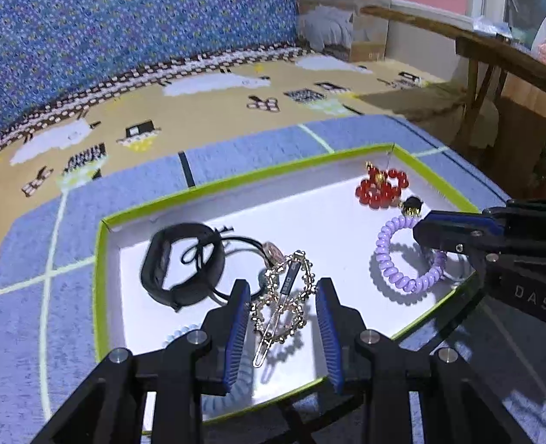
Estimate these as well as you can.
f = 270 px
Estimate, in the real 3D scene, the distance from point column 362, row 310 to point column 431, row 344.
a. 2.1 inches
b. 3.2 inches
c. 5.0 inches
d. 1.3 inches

a.

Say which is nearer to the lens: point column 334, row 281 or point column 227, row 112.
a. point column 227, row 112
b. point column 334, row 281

b.

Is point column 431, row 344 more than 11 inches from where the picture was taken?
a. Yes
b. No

b.

